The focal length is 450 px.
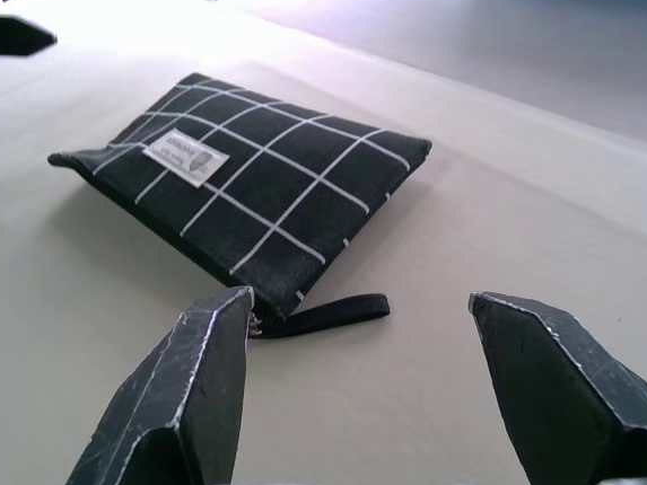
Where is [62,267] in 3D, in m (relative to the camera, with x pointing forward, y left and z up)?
(0.263, 0.154, -0.015)

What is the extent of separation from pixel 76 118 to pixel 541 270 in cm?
37.7

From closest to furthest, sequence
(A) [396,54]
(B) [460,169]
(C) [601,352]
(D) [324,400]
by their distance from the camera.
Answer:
(C) [601,352] < (D) [324,400] < (B) [460,169] < (A) [396,54]

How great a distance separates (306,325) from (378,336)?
33 millimetres

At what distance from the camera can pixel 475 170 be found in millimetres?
240

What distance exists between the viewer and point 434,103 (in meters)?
0.29

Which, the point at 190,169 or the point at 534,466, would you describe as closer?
the point at 534,466

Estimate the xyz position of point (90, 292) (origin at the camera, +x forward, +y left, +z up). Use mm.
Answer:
(245, 128, -28)

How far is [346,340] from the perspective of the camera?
19.3 cm

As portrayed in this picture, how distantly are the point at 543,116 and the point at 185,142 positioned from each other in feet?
0.70

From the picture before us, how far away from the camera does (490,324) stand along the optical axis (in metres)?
0.09

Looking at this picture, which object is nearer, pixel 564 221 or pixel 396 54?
pixel 564 221

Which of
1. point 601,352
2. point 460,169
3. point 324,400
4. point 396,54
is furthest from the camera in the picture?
point 396,54

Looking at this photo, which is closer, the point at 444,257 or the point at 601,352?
the point at 601,352

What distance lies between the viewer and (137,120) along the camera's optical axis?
0.32 m

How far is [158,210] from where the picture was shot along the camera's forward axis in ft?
0.80

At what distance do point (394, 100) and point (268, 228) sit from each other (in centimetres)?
13.8

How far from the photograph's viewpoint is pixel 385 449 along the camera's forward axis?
0.16 metres

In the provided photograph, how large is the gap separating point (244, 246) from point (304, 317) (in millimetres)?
45

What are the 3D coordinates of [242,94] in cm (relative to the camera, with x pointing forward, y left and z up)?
(30.5, 5.5, 10.1)

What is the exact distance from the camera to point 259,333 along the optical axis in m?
0.20

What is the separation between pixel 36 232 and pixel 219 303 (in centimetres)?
26.7

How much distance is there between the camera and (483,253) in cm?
20.5
